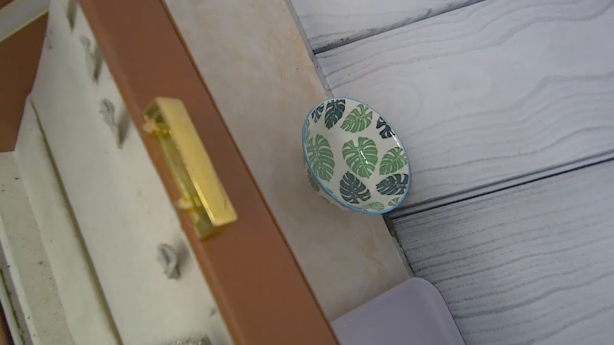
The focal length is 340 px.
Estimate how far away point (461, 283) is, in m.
0.35
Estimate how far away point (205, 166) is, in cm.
7.7
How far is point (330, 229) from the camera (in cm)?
35.7
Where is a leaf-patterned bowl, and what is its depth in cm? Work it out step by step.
Position in the image: (357, 163)
Opposite edges: (306, 165), (403, 147)
Size in pixels = √((403 − 306)² + (165 − 147)²) = 99 px
True size ≈ 10.6 cm
Depth = focal length × true size ÷ size in pixels = 340 × 10.6 ÷ 99 = 36.4 cm
